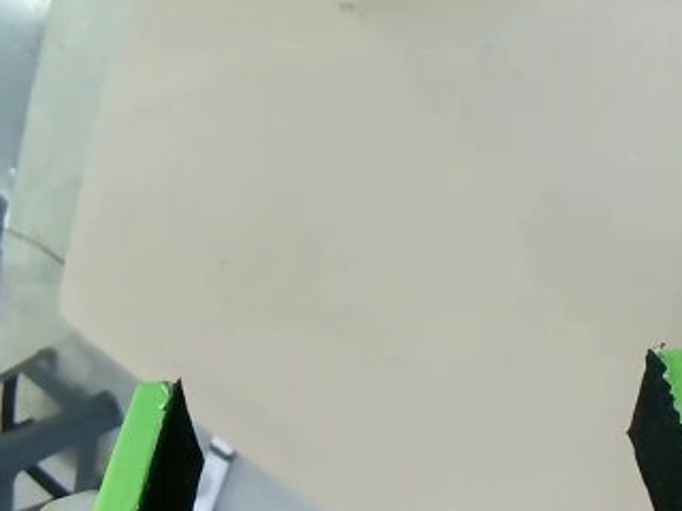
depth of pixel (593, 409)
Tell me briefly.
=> From the lens, pixel (593, 409) is about 41.9 centimeters away.
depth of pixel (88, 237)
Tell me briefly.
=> From the lens, pixel (88, 237) is about 59.2 centimeters away.
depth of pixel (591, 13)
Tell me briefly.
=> From the lens, pixel (591, 13) is about 37.5 centimeters away.
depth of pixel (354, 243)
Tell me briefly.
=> From the lens, pixel (354, 243) is about 47.3 centimeters away.
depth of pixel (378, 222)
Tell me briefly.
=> From the lens, pixel (378, 222) is about 46.2 centimeters away.
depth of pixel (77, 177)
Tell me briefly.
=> From the lens, pixel (77, 177) is about 189.6 centimeters away.
